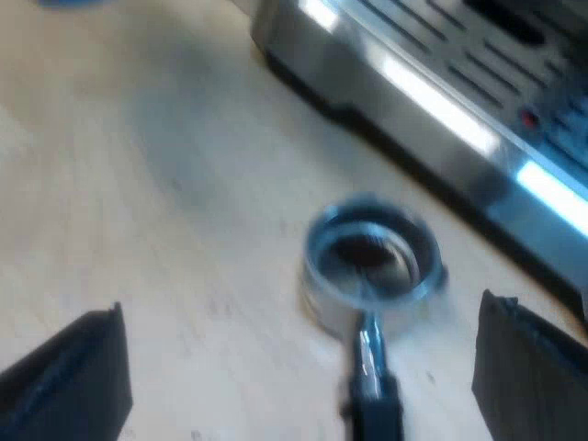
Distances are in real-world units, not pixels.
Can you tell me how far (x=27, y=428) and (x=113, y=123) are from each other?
0.870 ft

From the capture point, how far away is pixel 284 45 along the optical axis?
0.323 meters

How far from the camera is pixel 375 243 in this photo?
268 millimetres

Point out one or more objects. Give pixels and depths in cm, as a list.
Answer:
- metal holder (370,257): 26.7 cm

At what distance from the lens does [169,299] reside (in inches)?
10.24

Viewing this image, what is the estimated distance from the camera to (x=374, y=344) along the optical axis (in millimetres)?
240

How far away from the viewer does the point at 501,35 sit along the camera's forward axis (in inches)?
12.15

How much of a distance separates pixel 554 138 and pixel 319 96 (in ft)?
0.446

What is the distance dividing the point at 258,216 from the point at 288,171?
0.114ft

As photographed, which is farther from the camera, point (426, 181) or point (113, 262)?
point (426, 181)

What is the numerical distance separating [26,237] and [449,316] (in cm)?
20.6

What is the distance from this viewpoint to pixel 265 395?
0.796 feet

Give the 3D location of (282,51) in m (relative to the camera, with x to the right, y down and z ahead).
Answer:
(-0.011, -0.104, 0.326)

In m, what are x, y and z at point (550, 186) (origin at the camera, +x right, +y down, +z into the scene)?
(0.113, -0.020, 0.257)

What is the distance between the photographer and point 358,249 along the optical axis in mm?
268

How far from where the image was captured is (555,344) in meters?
0.086

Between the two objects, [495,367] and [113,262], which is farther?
[113,262]

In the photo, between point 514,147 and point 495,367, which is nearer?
point 495,367
